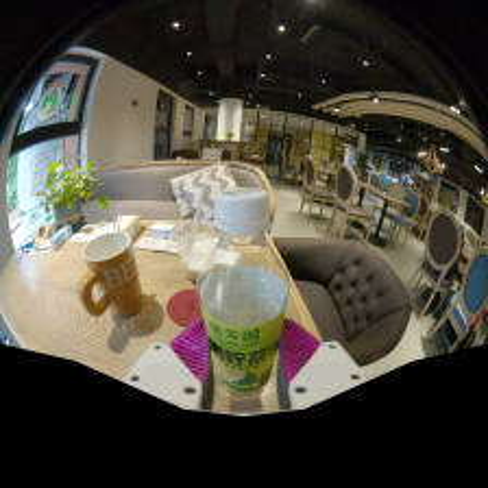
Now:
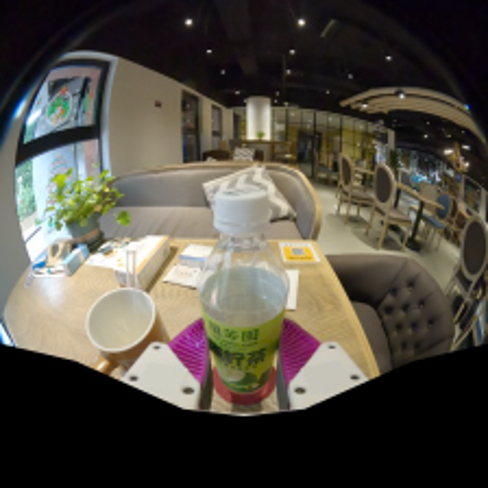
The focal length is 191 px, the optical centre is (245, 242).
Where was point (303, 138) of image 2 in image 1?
[274, 140]
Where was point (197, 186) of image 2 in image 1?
[165, 181]
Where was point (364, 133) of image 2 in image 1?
[334, 136]
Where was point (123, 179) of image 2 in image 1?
[99, 174]
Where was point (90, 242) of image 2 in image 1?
[73, 223]
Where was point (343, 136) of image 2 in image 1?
[312, 138]
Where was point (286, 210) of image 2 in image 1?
hidden
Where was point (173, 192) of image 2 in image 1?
[143, 187]
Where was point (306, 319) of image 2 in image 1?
hidden
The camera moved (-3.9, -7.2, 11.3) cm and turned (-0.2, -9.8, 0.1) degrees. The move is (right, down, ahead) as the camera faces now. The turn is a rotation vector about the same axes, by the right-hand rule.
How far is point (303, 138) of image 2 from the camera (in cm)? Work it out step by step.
Match in image 1: (274, 140)
Lens distortion: too large to triangulate
Depth by eye ≈ 516.9 cm
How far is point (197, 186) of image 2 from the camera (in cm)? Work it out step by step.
Match in image 1: (165, 181)
Lens distortion: too large to triangulate
Depth by eye ≈ 137.3 cm
